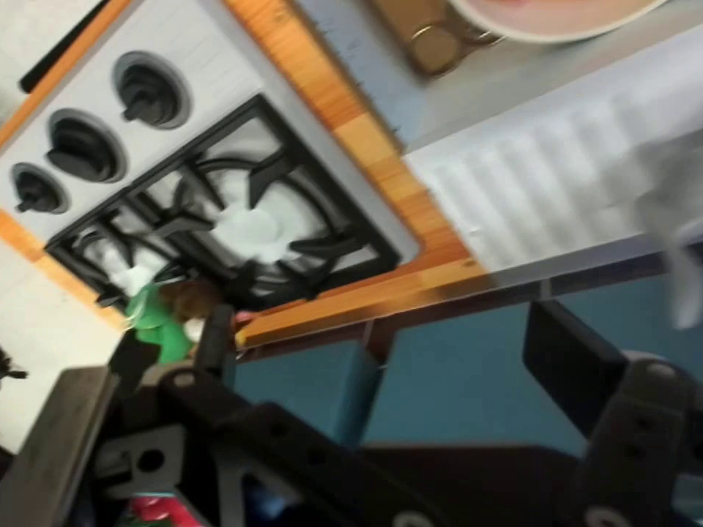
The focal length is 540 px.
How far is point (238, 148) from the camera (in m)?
0.32
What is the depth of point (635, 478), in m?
0.07
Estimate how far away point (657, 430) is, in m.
0.08
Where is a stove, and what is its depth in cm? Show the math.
Location: (172, 173)
Edge pixels: (76, 65), (274, 305)
Span in pixels = √((274 − 76)² + (305 − 65)²) = 311 px
Real span ≈ 21.0 cm
Depth = focal length × real span / span in pixels = 540 × 21.0 / 311 = 36.5 cm
